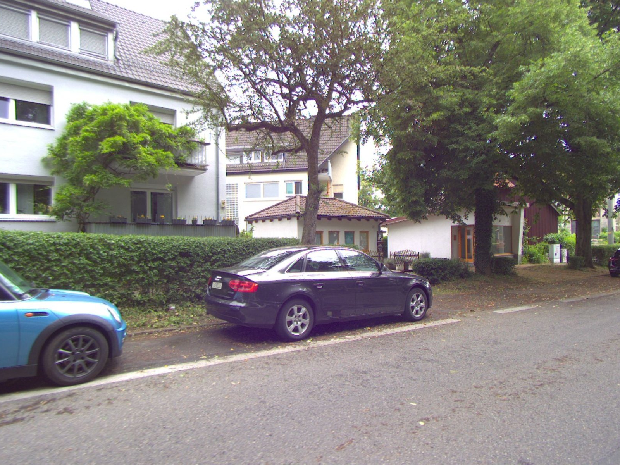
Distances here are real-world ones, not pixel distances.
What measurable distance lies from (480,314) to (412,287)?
1569 mm

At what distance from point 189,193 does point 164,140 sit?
8.13 feet

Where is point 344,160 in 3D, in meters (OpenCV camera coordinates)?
(2.83, -5.75, 31.97)

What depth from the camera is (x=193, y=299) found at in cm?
763

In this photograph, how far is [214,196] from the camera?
15685 mm

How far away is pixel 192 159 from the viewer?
552 inches

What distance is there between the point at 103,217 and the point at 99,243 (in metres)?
7.41

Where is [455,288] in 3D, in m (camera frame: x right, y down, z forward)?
(4.52, 1.66, 12.13)

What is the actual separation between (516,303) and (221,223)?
9.60 metres

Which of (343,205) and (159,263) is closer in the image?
(159,263)

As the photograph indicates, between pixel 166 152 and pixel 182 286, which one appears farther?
pixel 166 152

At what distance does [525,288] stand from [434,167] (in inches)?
204

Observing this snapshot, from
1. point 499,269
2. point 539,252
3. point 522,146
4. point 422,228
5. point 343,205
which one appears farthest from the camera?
point 539,252

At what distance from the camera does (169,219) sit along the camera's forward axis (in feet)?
41.4

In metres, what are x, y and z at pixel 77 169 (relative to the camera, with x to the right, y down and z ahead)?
(-7.80, -2.03, 12.42)

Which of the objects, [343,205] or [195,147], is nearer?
[195,147]

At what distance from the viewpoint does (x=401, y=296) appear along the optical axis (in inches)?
287

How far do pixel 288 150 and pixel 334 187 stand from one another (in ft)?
70.0

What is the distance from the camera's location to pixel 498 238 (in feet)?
114

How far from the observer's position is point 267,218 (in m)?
20.4

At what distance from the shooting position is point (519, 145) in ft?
39.8

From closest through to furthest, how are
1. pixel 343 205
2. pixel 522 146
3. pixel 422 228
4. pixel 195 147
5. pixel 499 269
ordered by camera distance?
pixel 522 146 < pixel 195 147 < pixel 499 269 < pixel 343 205 < pixel 422 228

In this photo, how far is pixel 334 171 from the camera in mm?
31996
